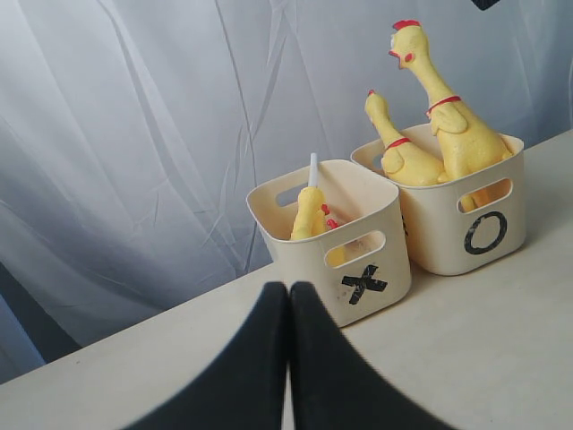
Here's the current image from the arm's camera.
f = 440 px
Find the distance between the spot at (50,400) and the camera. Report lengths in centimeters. Looks like 61.3 centimeters.
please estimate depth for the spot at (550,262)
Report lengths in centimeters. Around 57.4 centimeters.
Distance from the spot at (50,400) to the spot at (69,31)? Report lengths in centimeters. 55.2 centimeters or so.
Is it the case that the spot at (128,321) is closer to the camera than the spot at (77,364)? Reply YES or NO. NO
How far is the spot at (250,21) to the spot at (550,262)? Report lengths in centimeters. ~59.8 centimeters
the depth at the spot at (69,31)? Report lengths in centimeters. Roughly 71.1 centimeters from the viewpoint.
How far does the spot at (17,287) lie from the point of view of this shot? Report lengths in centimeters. Roughly 90.6 centimeters.
